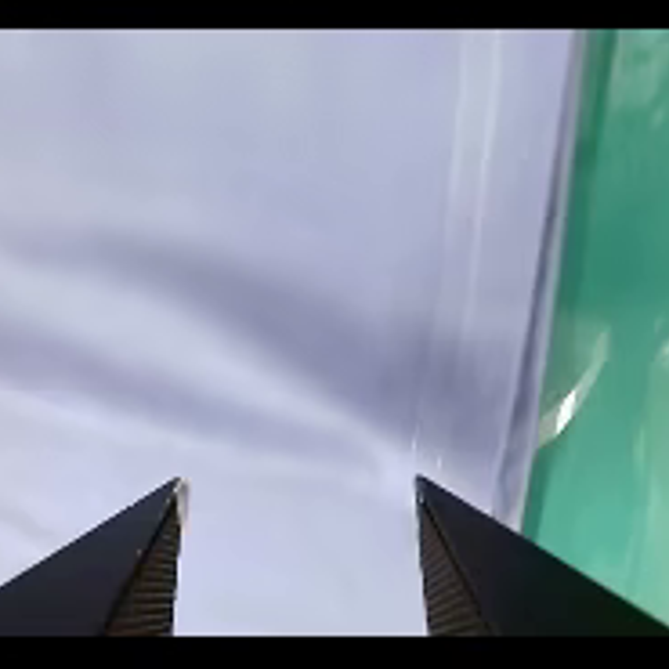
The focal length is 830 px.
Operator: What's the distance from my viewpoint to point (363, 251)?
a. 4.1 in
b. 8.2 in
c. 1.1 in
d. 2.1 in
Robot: b
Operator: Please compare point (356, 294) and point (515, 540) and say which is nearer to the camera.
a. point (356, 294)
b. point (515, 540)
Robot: b
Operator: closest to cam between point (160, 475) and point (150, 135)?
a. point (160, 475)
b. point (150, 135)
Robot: b
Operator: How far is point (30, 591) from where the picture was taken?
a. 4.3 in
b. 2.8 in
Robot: a
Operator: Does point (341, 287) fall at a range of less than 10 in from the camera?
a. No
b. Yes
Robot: b
